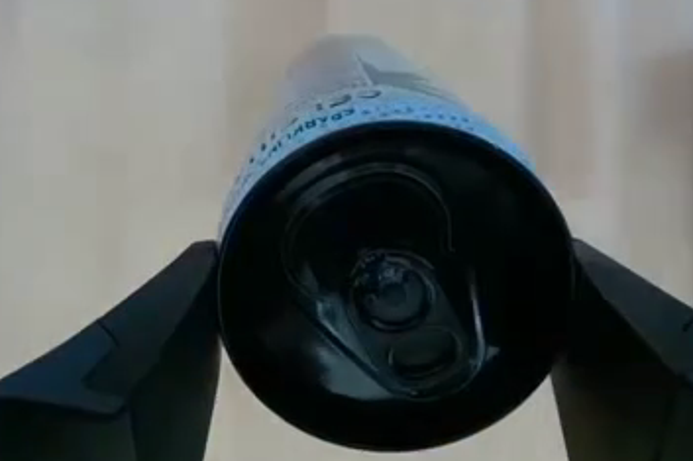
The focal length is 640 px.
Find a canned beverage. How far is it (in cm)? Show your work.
Position in the image: (395, 242)
Edges: (314, 435), (472, 112)
Size in the image = √((472 − 314)² + (435 − 112)²) = 360 px
Physical size ≈ 5.0 cm
Depth = focal length × physical size ÷ size in the image = 640 × 5.0 ÷ 360 = 8.9 cm
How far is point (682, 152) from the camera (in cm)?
31.0
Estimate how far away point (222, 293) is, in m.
0.089
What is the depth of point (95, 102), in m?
0.292
